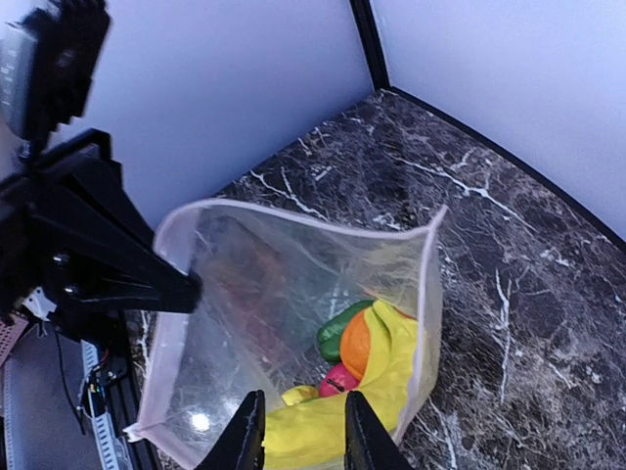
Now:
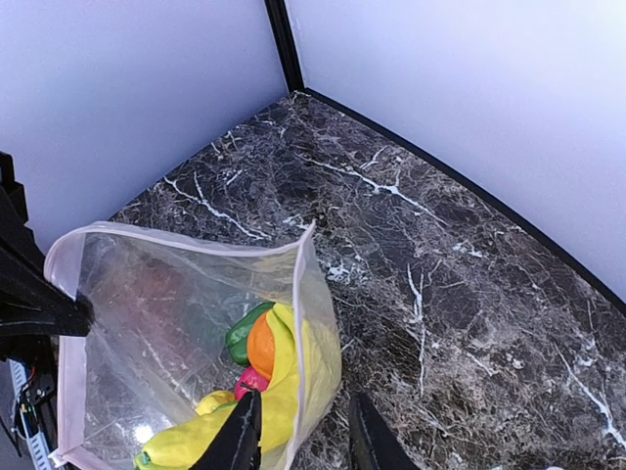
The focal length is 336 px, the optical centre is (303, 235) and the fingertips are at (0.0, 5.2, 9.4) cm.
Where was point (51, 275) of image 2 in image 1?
[161, 250]
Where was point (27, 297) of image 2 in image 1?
[134, 271]
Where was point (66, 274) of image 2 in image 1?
[177, 250]
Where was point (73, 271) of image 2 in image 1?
[185, 248]
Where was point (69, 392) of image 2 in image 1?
[161, 369]
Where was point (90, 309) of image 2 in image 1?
[200, 286]
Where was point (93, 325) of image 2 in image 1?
[200, 303]
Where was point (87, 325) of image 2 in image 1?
[195, 302]
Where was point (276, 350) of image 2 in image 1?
[371, 347]
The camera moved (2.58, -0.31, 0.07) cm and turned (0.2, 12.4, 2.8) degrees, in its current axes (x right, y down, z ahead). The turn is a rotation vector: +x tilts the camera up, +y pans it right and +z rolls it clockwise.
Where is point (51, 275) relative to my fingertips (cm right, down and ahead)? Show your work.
In image 1: (161, 250)
Lens distortion: too large to triangulate
Depth ≈ 10.9 cm
Right of the camera ≈ -10.2 cm
Down from the camera ≈ 1.6 cm
Offset = (right, down, depth) − fingertips = (-10.2, 1.6, 10.9) − (0.0, 5.2, 9.4) = (-10.2, -3.6, 1.5) cm
Between the fingers? no
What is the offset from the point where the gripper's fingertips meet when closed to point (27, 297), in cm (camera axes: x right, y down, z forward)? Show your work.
In image 1: (134, 271)
Lens distortion: too large to triangulate
Depth ≈ 10.2 cm
Right of the camera ≈ -11.1 cm
Down from the camera ≈ 2.5 cm
Offset = (right, down, depth) − fingertips = (-11.1, 2.5, 10.2) − (0.0, 5.2, 9.4) = (-11.1, -2.7, 0.8) cm
Between the fingers? no
